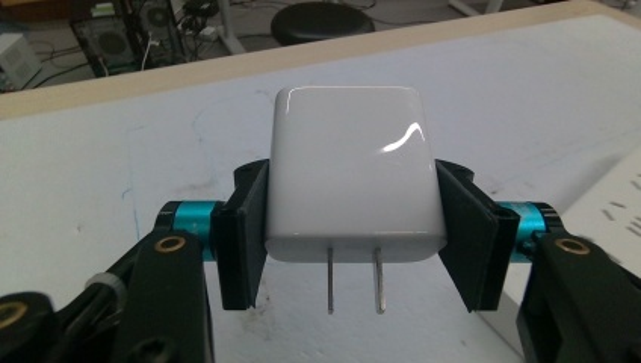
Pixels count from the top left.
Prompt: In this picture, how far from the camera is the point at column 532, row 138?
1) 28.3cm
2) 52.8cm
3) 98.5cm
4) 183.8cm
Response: 1)

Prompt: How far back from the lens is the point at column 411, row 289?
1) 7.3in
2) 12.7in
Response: 1)

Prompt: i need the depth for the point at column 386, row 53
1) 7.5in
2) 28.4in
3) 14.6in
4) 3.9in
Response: 3)

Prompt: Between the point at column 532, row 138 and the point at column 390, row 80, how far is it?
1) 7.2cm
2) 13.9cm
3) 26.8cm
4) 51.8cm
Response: 2)

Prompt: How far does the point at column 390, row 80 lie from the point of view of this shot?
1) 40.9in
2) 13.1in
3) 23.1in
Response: 2)

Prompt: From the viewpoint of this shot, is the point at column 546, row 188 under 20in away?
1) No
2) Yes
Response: 2)

